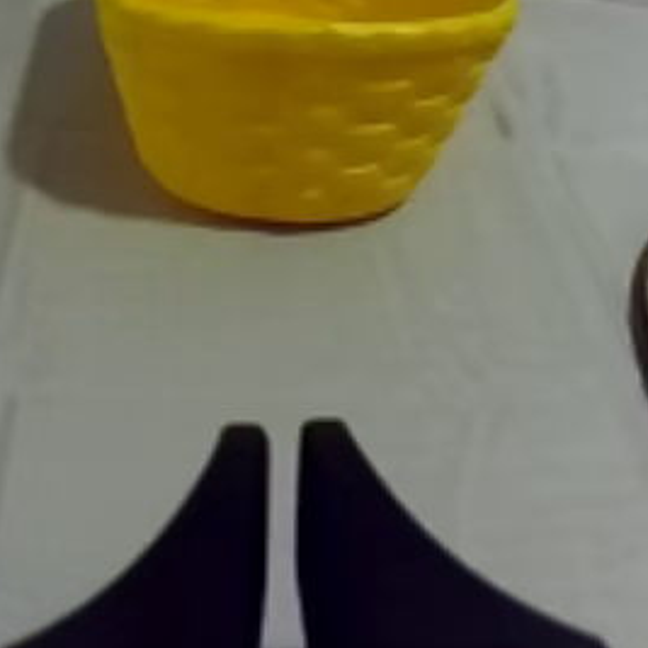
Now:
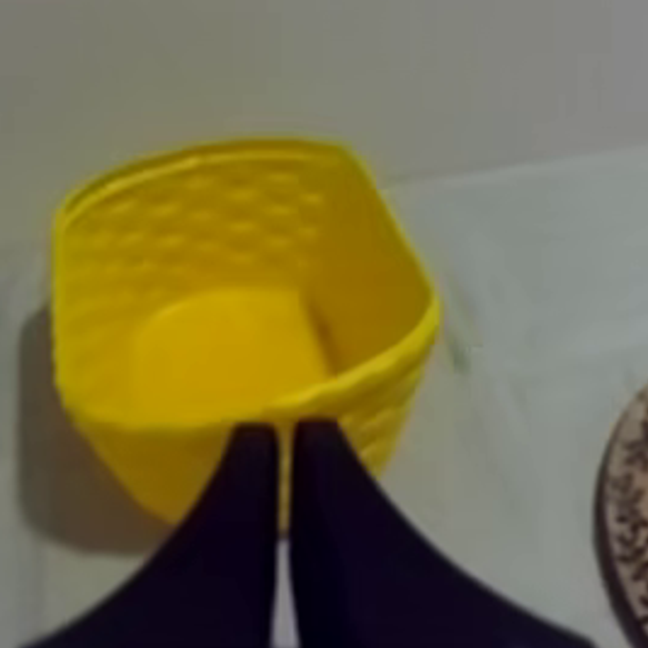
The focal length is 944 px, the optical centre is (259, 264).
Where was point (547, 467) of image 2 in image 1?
[586, 238]
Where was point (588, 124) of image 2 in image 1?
out of view
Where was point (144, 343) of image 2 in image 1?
hidden
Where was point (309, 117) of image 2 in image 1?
out of view
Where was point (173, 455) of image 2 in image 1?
[209, 71]
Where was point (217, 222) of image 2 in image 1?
out of view
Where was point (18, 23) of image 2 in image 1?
out of view
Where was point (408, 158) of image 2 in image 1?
out of view
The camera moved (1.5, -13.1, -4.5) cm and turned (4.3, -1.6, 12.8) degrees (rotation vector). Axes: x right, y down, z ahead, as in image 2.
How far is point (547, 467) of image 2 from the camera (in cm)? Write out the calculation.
Match in image 1: (586, 238)
Lens distortion: too large to triangulate
Depth ≈ 50.4 cm
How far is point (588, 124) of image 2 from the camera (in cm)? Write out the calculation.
Match in image 1: out of view, so can't triangulate
Depth ≈ 73.3 cm
